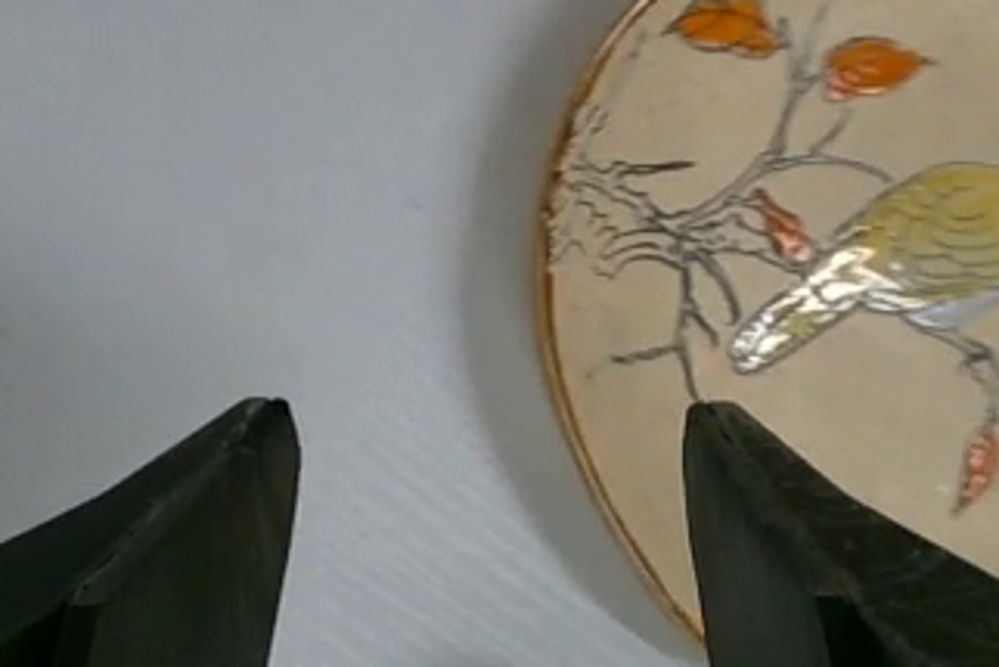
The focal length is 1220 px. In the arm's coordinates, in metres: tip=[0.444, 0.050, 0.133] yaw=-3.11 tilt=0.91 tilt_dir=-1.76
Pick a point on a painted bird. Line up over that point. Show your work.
Painted bird: pixel (954, 240)
Where the gripper would land: (367, 365)
Offset right in the image ≈ 0.140 m
Offset up in the image ≈ 0.027 m
Image right, in the arm's axes = (cos(yaw), sin(yaw)) = (cos(-3.11), sin(-3.11)) = (-1.000, -0.032)
Image up, in the arm's axes = (-sin(yaw), cos(yaw)) = (0.032, -1.000)
Move = offset right * image right + offset up * image up = 0.140 * (-1.000, -0.032) + 0.027 * (0.032, -1.000) = (-0.139, -0.031) m
Goal = tip + move = (0.444, 0.050) + (-0.139, -0.031) = (0.305, 0.019) m
Distance to move = sqrt((-0.139)^2 + (-0.031)^2) = 0.142 m
Lined up to begin with (within 0.02 m)? 0.142 >= 0.02, so no
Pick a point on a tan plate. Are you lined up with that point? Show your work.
Tan plate: pixel (929, 178)
Where the gripper would land: (367, 365)
Offset right in the image ≈ 0.132 m
Offset up in the image ≈ 0.041 m
Image right, in the arm's axes = (cos(yaw), sin(yaw)) = (cos(-3.11), sin(-3.11)) = (-1.000, -0.032)
Image up, in the arm's axes = (-sin(yaw), cos(yaw)) = (0.032, -1.000)
Move = offset right * image right + offset up * image up = 0.132 * (-1.000, -0.032) + 0.041 * (0.032, -1.000) = (-0.131, -0.045) m
Goal = tip + move = (0.444, 0.050) + (-0.131, -0.045) = (0.313, 0.005) m
Distance to move = sqrt((-0.131)^2 + (-0.045)^2) = 0.139 m
Lined up (within 0.02 m)? 0.139 >= 0.02, so no
